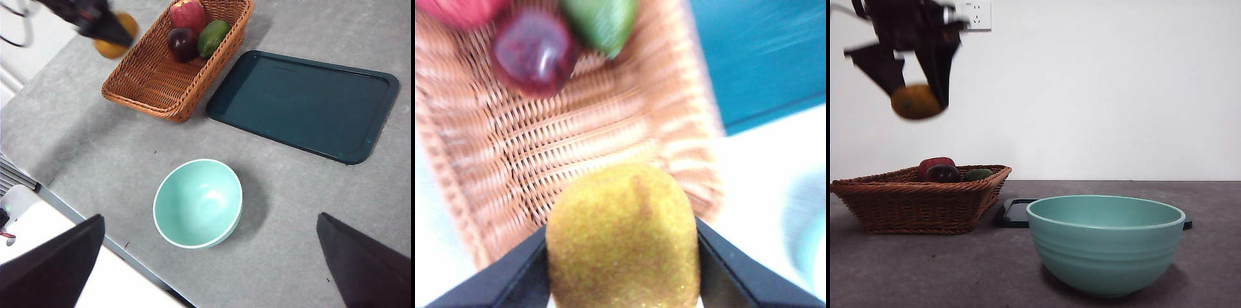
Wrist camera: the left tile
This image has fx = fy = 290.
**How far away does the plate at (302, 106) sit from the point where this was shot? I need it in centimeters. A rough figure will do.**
Approximately 45cm.

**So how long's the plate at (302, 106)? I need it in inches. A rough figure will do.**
That's around 11in.

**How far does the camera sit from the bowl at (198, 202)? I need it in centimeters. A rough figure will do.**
I'd estimate 42cm.

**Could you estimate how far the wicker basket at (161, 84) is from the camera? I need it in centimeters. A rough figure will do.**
Around 57cm.

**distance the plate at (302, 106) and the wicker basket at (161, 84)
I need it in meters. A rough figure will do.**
Roughly 0.28m.

